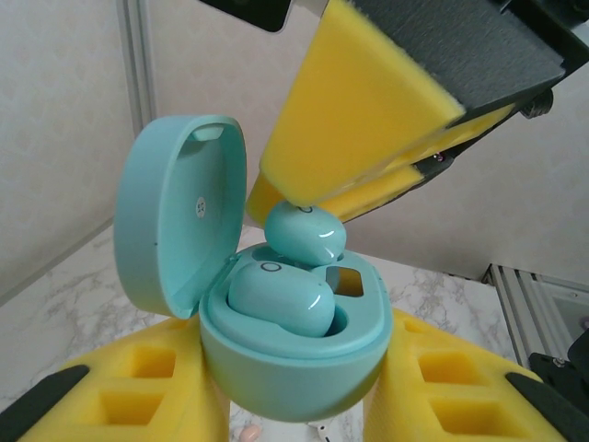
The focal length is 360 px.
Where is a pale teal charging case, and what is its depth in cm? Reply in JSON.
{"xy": [180, 200], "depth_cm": 8.5}
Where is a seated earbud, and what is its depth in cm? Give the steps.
Pixel: (307, 235)
Endpoints: (266, 222), (344, 245)
Apparent size = √((344 − 266)² + (245 − 222)²) = 81 px
Actual size ≈ 2.0 cm
Distance = focal length × actual size / apparent size = 360 × 2.0 / 81 = 8.9 cm
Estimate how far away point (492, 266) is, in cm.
69.1
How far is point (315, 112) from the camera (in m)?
0.07
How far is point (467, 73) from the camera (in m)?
0.07
